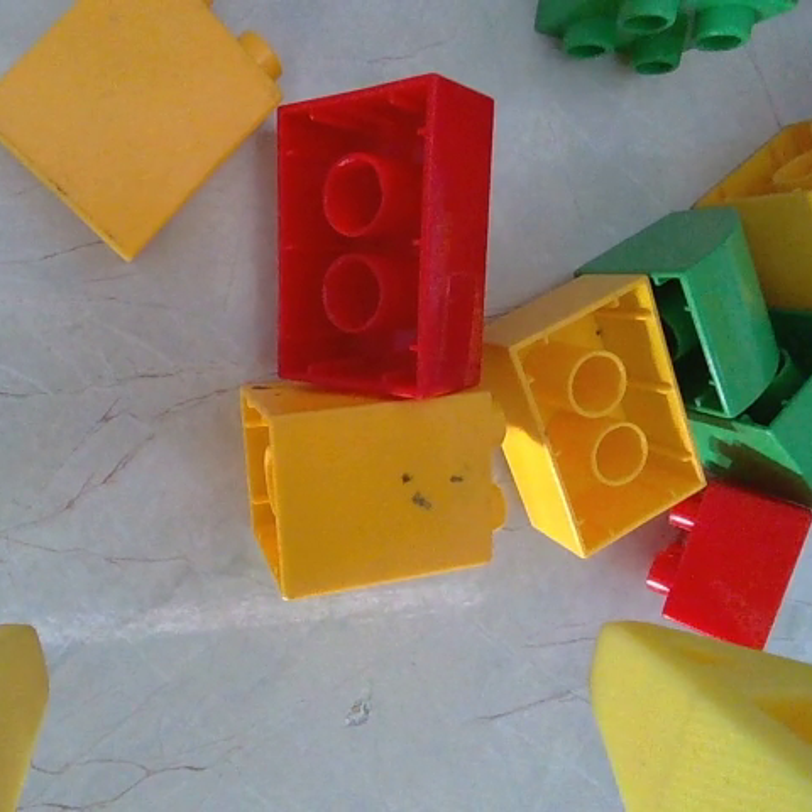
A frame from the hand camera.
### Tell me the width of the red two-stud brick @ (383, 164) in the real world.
It measures about 36 mm.

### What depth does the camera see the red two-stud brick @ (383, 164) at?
It's about 104 mm away.

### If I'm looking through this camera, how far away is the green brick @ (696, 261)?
Around 119 mm.

